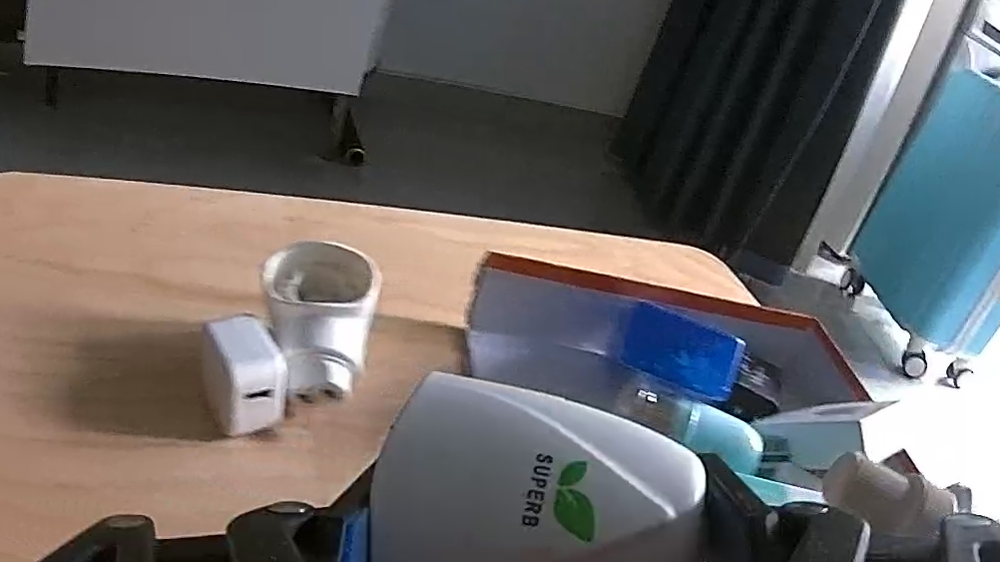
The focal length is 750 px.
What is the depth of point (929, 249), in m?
1.423
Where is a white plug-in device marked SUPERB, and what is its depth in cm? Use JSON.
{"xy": [544, 520], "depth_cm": 11.5}
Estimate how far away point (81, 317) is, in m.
0.324
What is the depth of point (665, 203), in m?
1.600
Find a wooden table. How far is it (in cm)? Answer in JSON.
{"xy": [55, 420], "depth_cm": 27.0}
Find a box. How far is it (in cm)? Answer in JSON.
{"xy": [554, 320], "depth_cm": 42.7}
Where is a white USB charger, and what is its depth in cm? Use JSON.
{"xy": [242, 385], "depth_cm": 28.6}
